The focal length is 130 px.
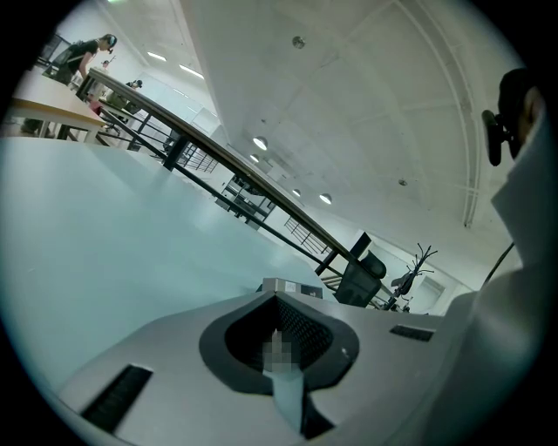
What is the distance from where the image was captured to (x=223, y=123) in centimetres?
385.2

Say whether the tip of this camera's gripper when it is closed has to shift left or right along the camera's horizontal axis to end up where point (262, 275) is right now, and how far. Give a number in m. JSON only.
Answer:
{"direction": "left", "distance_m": 0.057}

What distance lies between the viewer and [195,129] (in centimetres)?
58.5

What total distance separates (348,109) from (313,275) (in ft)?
11.050

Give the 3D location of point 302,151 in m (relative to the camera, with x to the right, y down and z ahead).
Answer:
(0.832, -2.622, 4.462)

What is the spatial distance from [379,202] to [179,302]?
5.089 m

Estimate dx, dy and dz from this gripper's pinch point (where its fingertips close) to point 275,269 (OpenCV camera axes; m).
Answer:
(-0.024, 0.122, 0.357)

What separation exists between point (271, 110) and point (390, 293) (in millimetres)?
5625

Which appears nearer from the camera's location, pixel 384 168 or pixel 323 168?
pixel 384 168

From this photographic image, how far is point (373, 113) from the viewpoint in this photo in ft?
6.085

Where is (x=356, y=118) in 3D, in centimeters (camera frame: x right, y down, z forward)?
(169.7, -231.3, 221.0)

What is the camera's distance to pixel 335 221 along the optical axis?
18.590ft

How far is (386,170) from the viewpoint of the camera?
2.788 meters

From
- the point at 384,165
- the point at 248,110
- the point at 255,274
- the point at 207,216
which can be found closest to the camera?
the point at 255,274

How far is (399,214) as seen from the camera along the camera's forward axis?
3293 millimetres

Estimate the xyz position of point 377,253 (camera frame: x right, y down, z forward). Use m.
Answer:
(3.966, 1.264, 4.560)

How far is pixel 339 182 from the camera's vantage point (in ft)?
15.236

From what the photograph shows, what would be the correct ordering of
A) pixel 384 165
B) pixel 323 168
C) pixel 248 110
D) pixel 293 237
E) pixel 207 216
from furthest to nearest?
pixel 293 237 > pixel 323 168 > pixel 248 110 > pixel 384 165 > pixel 207 216

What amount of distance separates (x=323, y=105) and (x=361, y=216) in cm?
391.7

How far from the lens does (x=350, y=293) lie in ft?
3.370

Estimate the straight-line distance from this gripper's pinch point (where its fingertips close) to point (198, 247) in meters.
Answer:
0.257

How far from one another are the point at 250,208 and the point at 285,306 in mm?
7844

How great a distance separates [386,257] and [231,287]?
6008 millimetres

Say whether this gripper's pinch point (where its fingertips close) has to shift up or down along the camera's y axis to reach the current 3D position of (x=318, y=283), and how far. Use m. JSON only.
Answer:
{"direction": "down", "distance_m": 0.283}

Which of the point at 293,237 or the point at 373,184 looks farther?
the point at 293,237

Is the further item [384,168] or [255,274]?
[384,168]

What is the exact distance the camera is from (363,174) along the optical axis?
3536mm
